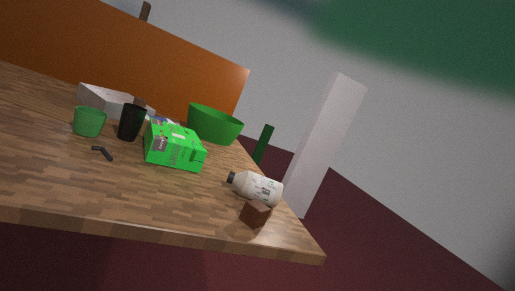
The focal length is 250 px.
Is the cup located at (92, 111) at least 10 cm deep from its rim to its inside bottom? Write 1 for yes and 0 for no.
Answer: 0
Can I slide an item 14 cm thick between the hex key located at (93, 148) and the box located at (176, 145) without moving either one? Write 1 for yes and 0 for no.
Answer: 0
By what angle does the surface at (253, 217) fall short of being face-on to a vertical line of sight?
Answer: 90 deg
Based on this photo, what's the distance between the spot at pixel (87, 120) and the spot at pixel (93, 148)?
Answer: 8 cm
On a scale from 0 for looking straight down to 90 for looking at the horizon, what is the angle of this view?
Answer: 79 deg
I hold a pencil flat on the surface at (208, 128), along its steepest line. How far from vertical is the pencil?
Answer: 14 deg
